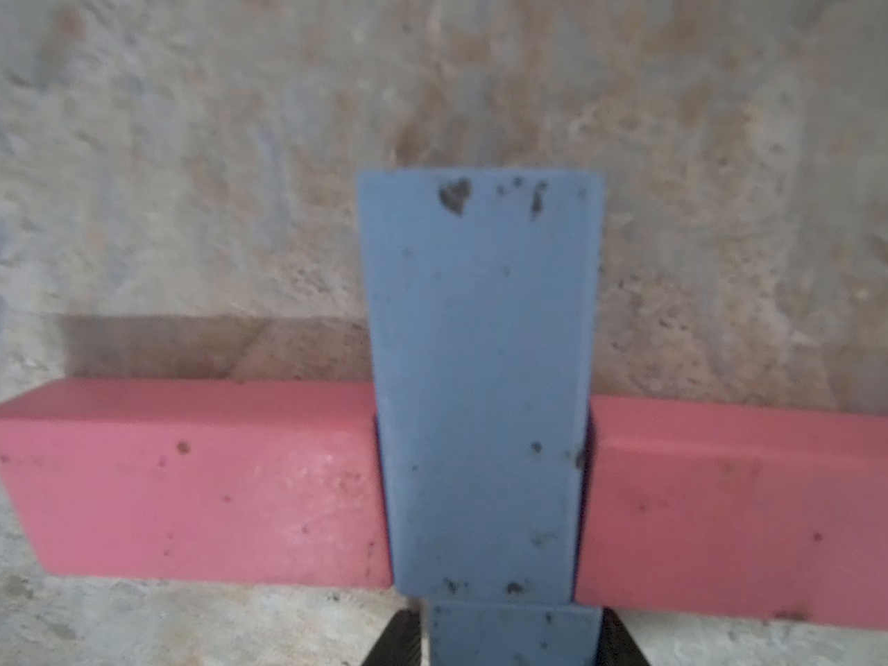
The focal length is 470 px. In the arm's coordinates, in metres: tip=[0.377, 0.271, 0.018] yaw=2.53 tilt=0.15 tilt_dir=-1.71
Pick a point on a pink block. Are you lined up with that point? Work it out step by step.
Pink block: pixel (762, 513)
Where the gripper would land: (502, 629)
Gap right in the picture ≈ 0.038 m
Gap up in the picture ≈ 0.038 m
Picture right, in the arm's axes = (cos(yaw), sin(yaw)) = (cos(2.53), sin(2.53)) = (-0.819, 0.574)
Picture up, in the arm's axes = (-sin(yaw), cos(yaw)) = (-0.574, -0.819)
Move = gap right × picture right + gap up × picture up = 0.038 × (-0.819, 0.574) + 0.038 × (-0.574, -0.819) = (-0.053, -0.009) m
Goal = tip + move = (0.377, 0.271) + (-0.053, -0.009) = (0.324, 0.262) m
Length of the move = √((-0.053)² + (-0.009)²) = 0.054 m
Lined up (within 0.02 m)? 0.054 ≥ 0.02, so no
